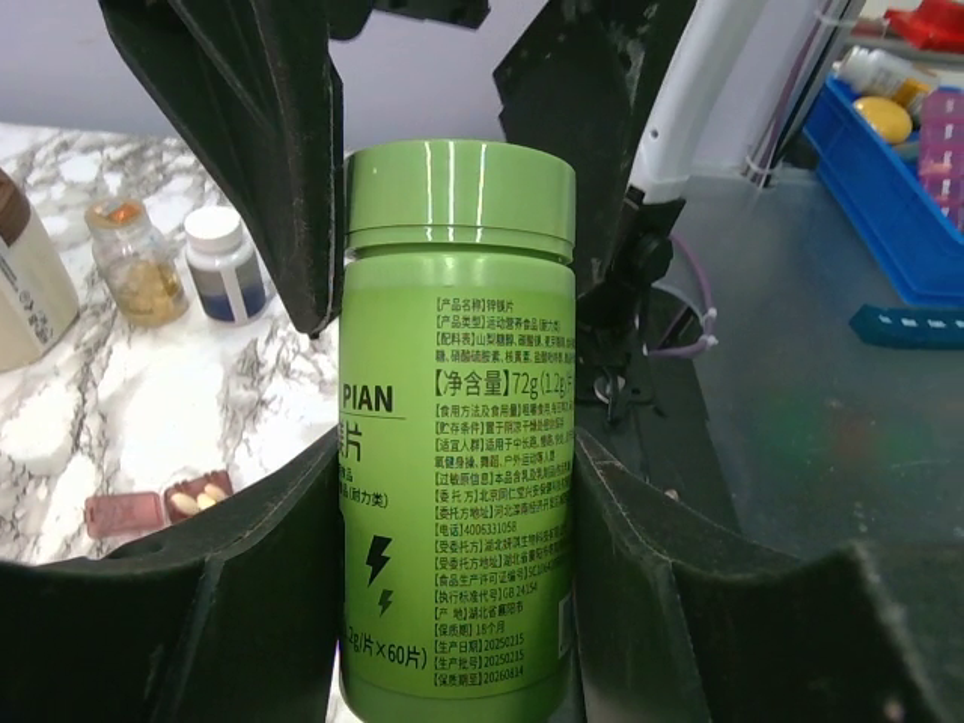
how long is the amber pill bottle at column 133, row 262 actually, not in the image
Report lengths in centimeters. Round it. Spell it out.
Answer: ten centimetres
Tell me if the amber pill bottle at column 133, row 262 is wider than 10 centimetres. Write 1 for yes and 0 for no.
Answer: 0
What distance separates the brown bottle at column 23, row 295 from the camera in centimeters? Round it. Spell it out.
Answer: forty-one centimetres
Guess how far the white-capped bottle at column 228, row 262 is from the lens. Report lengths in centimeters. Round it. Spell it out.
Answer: forty-four centimetres
